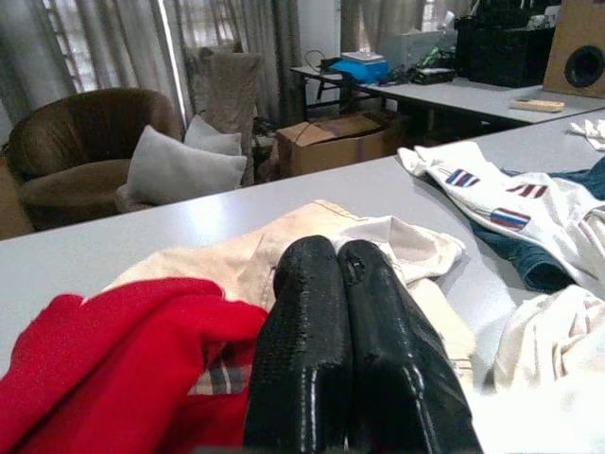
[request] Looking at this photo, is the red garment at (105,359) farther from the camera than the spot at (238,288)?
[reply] No.
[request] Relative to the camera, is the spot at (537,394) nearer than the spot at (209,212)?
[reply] Yes.
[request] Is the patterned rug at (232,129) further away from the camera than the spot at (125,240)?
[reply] Not visible.
